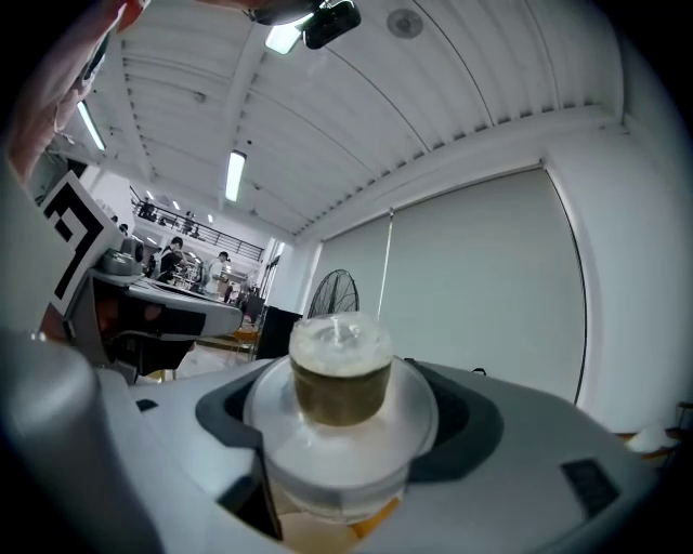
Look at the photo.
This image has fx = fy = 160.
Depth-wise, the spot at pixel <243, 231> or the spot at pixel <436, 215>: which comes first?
spot at pixel <436, 215>
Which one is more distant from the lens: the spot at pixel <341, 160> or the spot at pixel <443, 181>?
spot at pixel <341, 160>
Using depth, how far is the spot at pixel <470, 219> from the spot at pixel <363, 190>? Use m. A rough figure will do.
1.4
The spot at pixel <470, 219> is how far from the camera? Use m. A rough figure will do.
1.2
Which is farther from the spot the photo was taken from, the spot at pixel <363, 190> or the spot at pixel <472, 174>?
spot at pixel <363, 190>
